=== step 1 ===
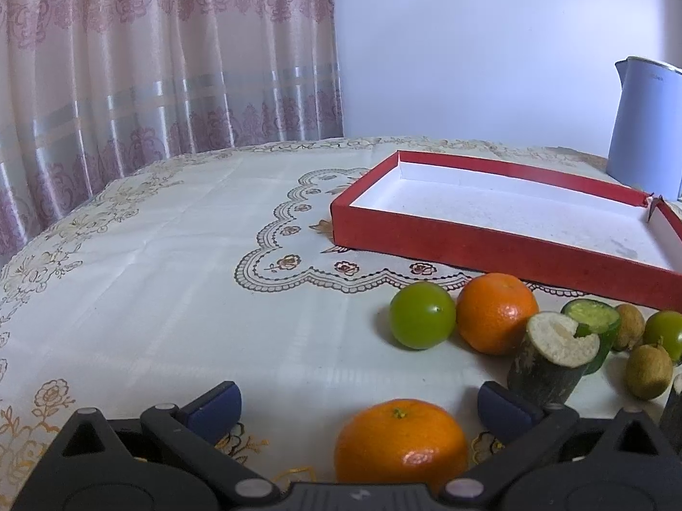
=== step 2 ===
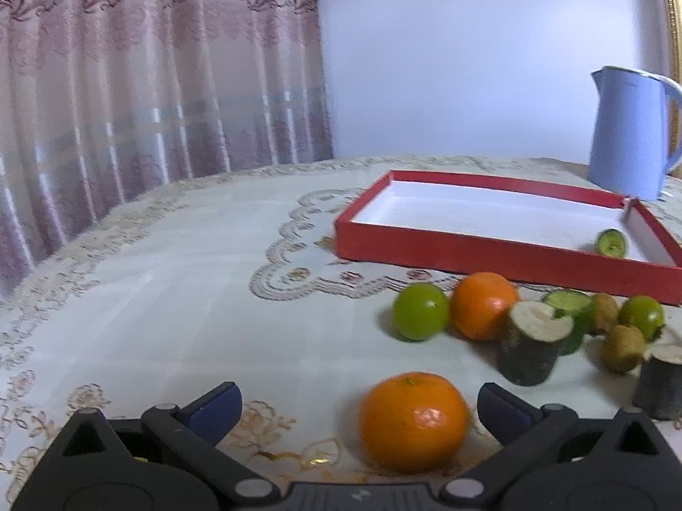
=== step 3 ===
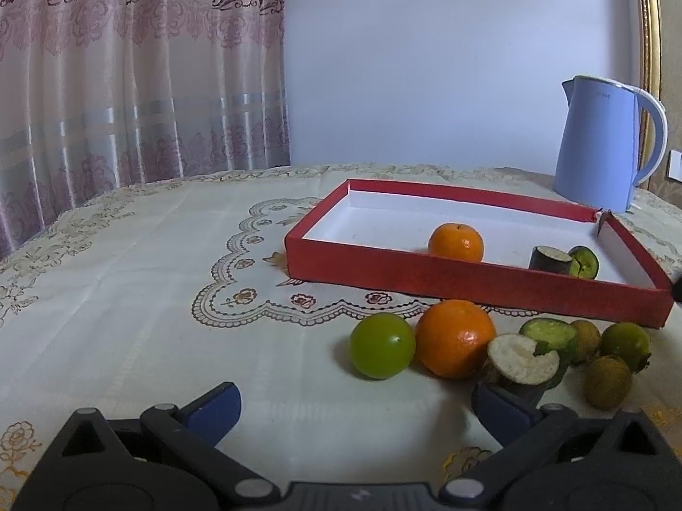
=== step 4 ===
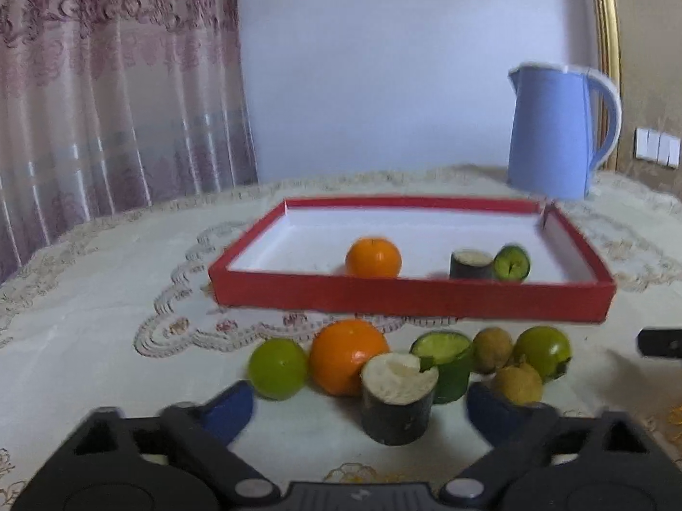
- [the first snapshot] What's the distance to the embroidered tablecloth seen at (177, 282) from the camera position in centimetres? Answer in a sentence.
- The depth of the embroidered tablecloth seen at (177, 282) is 24.3 centimeters.
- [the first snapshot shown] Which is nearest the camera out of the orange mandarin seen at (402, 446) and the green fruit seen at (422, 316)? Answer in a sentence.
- Of the orange mandarin seen at (402, 446) and the green fruit seen at (422, 316), the shallower in depth is the orange mandarin.
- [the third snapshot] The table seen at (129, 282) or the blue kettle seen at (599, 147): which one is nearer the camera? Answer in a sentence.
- Comparing the table seen at (129, 282) with the blue kettle seen at (599, 147), the nearer to the camera is the table.
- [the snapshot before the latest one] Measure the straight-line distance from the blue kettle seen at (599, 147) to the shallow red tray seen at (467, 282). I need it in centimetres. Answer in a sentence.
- The blue kettle seen at (599, 147) and the shallow red tray seen at (467, 282) sit about 45.2 centimeters from each other.
